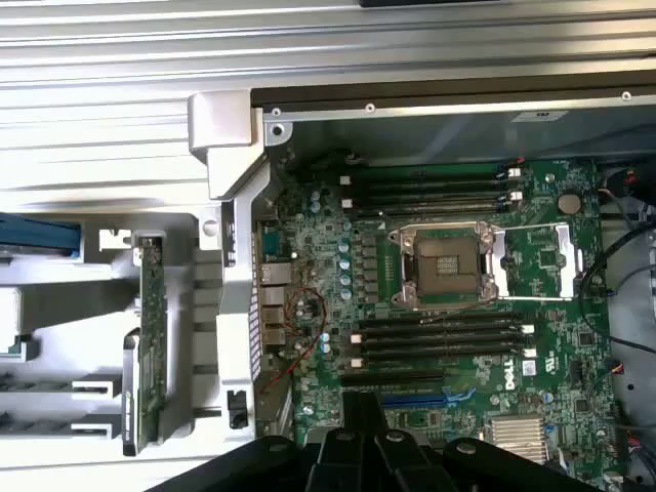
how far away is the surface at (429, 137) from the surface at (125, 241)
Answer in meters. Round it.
0.22m
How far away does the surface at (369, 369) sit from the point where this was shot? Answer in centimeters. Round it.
36cm
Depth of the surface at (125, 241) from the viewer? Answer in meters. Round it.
0.26m
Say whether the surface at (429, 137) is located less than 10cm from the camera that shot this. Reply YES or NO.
NO
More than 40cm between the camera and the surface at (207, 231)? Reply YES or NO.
NO
